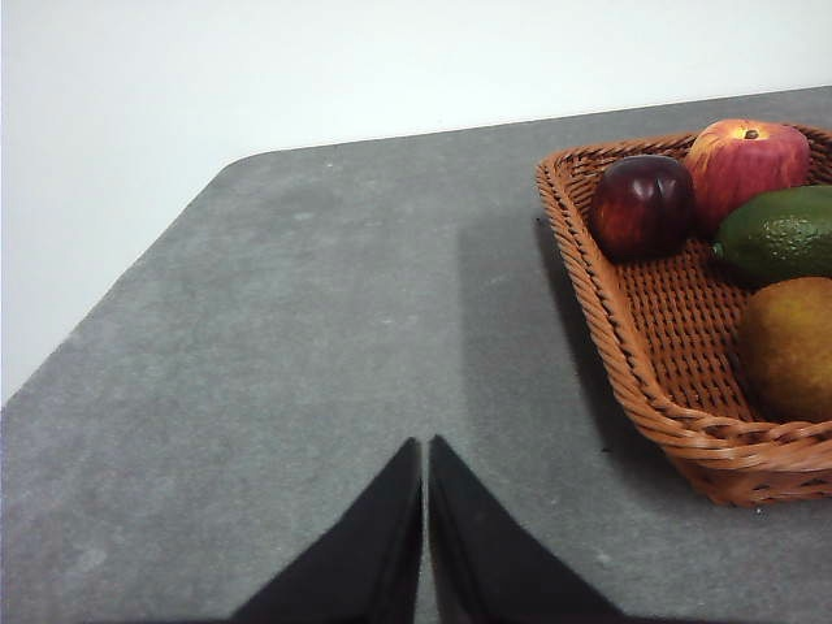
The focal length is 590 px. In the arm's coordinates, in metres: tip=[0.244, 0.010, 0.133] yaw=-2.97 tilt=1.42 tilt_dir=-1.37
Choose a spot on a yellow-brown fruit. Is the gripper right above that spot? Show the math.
Yellow-brown fruit: pixel (789, 347)
Going straight down, the gripper lands: below the picture
Error right in the picture ~ 0.136 m
Error up in the picture ~ 0.106 m
Picture right, in the arm's axes = (cos(yaw), sin(yaw)) = (cos(-2.97), sin(-2.97)) = (-0.985, -0.171)
Picture up, in the arm's axes = (-sin(yaw), cos(yaw)) = (0.171, -0.985)
Move = error right * picture right + error up * picture up = 0.136 * (-0.985, -0.171) + 0.106 * (0.171, -0.985) = (-0.116, -0.128) m
Target = tip + move = (0.244, 0.010) + (-0.116, -0.128) = (0.128, -0.118) m
Length of the move = sqrt((-0.116)**2 + (-0.128)**2) = 0.173 m
Lined up (within 0.02 m)? 0.173 >= 0.02, so no
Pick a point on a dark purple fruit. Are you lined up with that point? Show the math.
Dark purple fruit: pixel (642, 206)
Going straight down, the gripper lands: below the picture
Error right in the picture ~ 0.120 m
Error up in the picture ~ 0.239 m
Picture right, in the arm's axes = (cos(yaw), sin(yaw)) = (cos(-2.97), sin(-2.97)) = (-0.985, -0.171)
Picture up, in the arm's axes = (-sin(yaw), cos(yaw)) = (0.171, -0.985)
Move = error right * picture right + error up * picture up = 0.120 * (-0.985, -0.171) + 0.239 * (0.171, -0.985) = (-0.077, -0.256) m
Target = tip + move = (0.244, 0.010) + (-0.077, -0.256) = (0.167, -0.246) m
Length of the move = sqrt((-0.077)**2 + (-0.256)**2) = 0.267 m
Lined up (within 0.02 m)? 0.267 >= 0.02, so no
